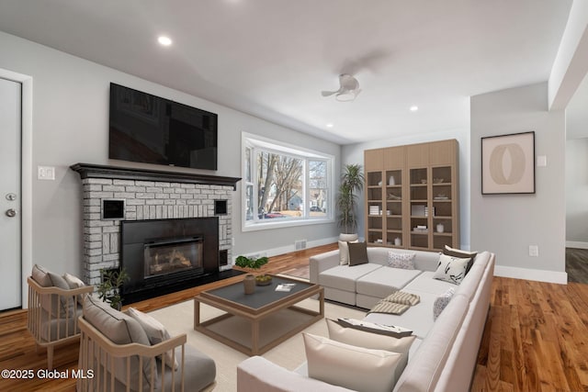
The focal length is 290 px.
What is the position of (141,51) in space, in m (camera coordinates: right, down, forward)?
(-1.66, -1.58, 3.15)

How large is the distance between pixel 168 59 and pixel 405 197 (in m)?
5.12

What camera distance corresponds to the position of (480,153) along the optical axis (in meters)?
4.48

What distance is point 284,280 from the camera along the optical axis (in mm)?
3006

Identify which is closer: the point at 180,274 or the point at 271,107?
the point at 180,274

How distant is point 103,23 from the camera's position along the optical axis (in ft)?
8.73

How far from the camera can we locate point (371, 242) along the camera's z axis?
680 cm

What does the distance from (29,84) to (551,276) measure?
6.81m

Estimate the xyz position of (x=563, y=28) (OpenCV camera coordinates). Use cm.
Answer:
(256, -159, 274)

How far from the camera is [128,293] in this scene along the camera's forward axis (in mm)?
3535

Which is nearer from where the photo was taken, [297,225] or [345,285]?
[345,285]

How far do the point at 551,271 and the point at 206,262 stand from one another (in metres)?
4.97

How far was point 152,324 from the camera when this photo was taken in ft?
4.68

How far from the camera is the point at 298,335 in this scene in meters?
2.50

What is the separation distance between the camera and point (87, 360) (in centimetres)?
151

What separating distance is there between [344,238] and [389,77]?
89.3 inches

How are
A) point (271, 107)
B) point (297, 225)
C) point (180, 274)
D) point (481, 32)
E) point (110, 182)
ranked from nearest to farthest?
1. point (481, 32)
2. point (110, 182)
3. point (180, 274)
4. point (271, 107)
5. point (297, 225)

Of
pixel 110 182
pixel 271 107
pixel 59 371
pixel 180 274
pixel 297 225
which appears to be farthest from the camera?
pixel 297 225

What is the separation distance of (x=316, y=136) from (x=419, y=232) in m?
3.24

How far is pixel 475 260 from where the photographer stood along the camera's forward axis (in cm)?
276

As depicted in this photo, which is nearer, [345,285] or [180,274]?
[345,285]

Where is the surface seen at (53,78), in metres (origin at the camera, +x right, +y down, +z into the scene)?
(-2.62, -1.28, 3.15)

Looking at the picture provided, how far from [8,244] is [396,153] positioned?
638 centimetres
